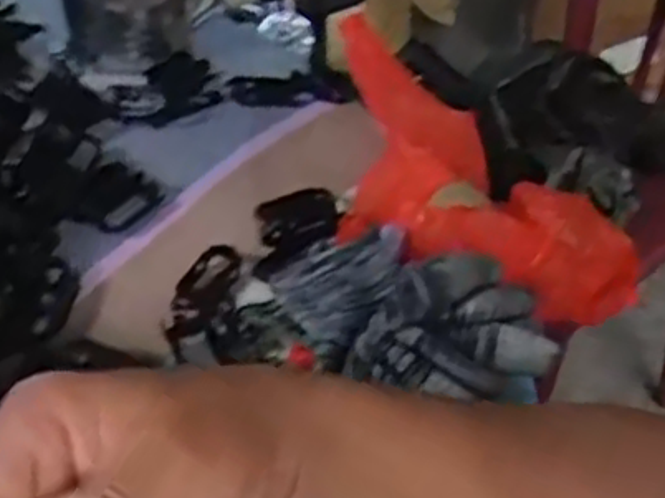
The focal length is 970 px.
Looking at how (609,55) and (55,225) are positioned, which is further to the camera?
(609,55)

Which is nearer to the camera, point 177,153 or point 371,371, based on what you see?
point 371,371

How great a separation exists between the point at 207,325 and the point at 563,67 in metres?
0.857

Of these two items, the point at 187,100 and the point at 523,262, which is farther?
the point at 187,100

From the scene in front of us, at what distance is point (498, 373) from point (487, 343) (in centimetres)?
1.6

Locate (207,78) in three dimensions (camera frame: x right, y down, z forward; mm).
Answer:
(-88, -120, 705)

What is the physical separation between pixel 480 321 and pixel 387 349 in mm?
52

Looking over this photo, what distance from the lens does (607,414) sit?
386 millimetres

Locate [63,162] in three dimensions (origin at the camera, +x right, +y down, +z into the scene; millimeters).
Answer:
(-161, -51, 604)

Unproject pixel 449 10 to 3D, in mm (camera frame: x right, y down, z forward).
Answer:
(314, -638, 2625)

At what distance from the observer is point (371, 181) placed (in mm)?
601

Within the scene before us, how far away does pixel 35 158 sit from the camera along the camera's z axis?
58.9 centimetres

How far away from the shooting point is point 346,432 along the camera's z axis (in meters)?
0.347

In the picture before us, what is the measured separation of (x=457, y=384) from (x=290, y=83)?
32.1cm

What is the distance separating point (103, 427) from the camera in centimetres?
30.2

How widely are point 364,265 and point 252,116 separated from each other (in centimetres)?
21.3

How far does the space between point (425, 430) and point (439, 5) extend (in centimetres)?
237.5

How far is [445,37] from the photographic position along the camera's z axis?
2.648 meters

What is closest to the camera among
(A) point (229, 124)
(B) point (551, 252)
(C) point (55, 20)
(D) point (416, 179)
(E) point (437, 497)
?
(E) point (437, 497)

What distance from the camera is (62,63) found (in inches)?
29.12

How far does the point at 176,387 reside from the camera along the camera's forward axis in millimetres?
322

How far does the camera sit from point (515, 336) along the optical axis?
0.472m

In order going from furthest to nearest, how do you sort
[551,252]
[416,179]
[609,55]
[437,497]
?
1. [609,55]
2. [416,179]
3. [551,252]
4. [437,497]
